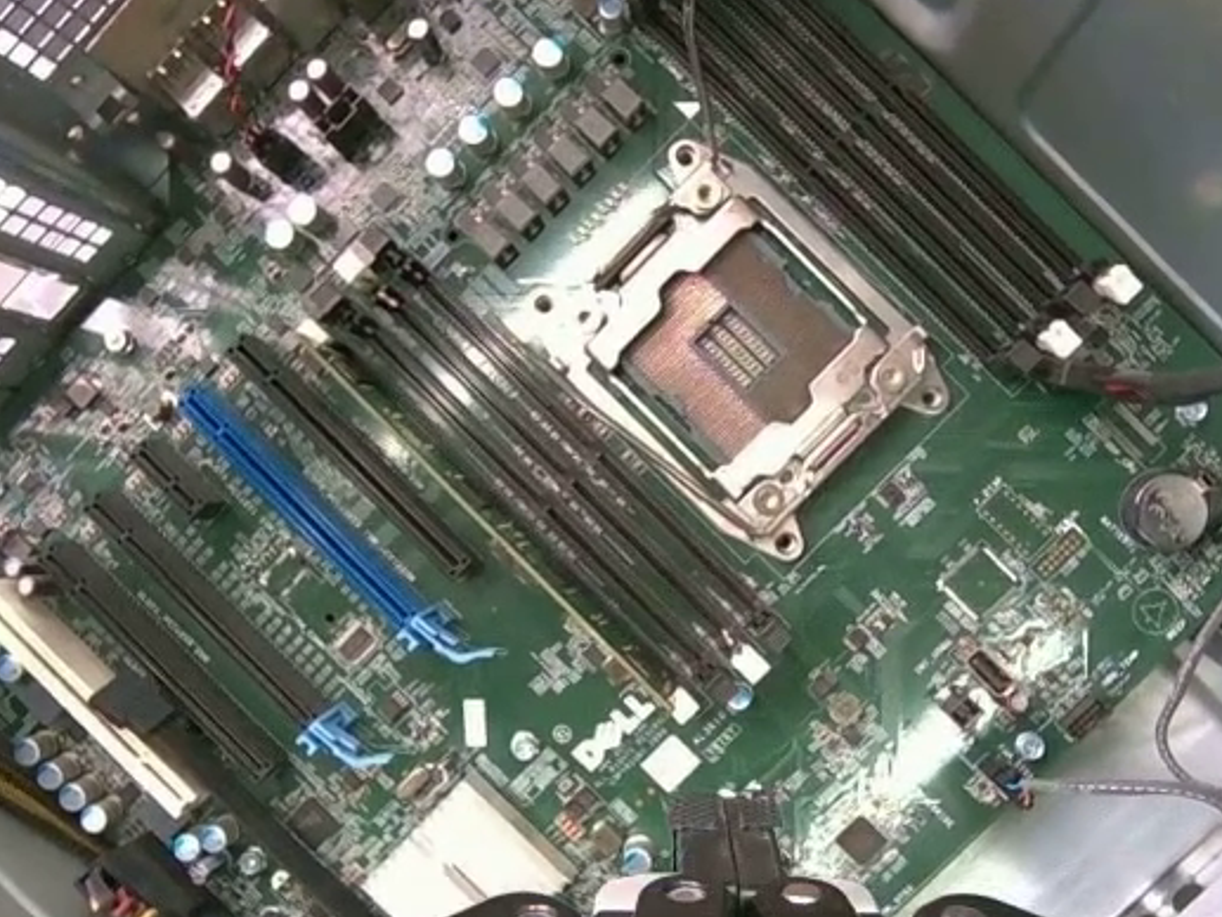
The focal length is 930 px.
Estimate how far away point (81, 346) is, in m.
0.27
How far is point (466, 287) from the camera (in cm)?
26.1
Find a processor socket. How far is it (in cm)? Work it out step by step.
Location: (731, 341)
Opposite edges: (627, 243), (848, 453)
Apparent size = √((848 − 627)² + (453 − 243)²) = 305 px
True size ≈ 8.3 cm
Distance = focal length × true size ÷ apparent size = 930 × 8.3 ÷ 305 = 25.3 cm
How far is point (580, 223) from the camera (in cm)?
25.8
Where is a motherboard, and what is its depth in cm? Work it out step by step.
Location: (563, 443)
Opposite edges: (203, 885), (967, 105)
Apparent size = √((967 − 203)² + (885 − 105)²) = 1092 px
True size ≈ 30.8 cm
Distance = focal length × true size ÷ apparent size = 930 × 30.8 ÷ 1092 = 26.2 cm
